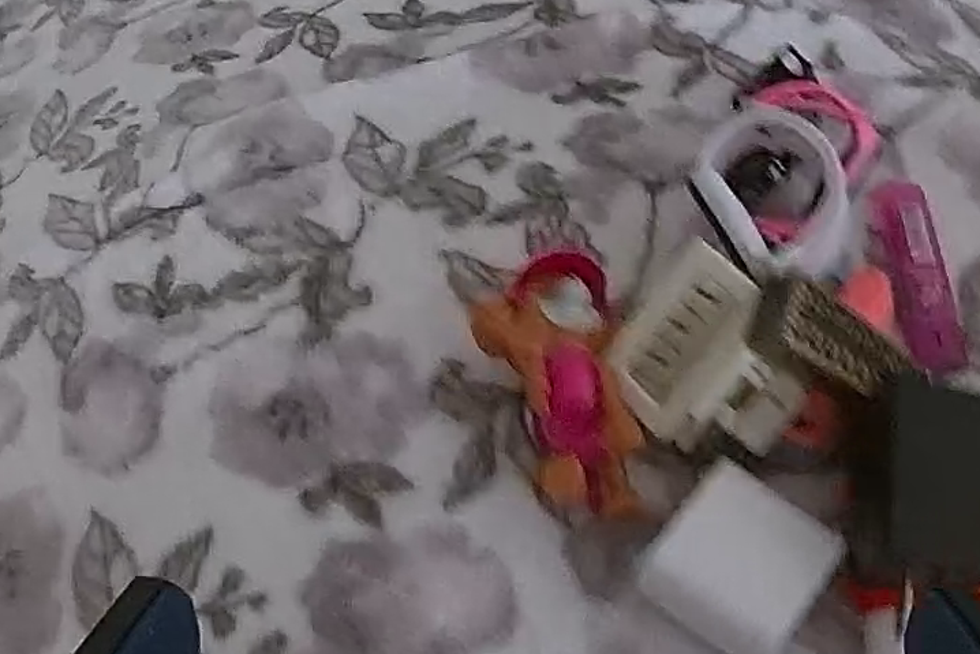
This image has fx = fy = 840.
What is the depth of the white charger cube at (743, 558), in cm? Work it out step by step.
Real span: about 4.4 cm
Edges: (690, 633), (786, 498)
Span in pixels = sqrt((786 - 690)^2 + (633 - 498)^2) = 166 px
Depth = focal length * real span / span in pixels = 840 * 4.4 / 166 = 22.3 cm
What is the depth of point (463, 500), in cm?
25.0
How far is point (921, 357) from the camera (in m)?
0.254
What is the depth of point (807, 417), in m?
0.232
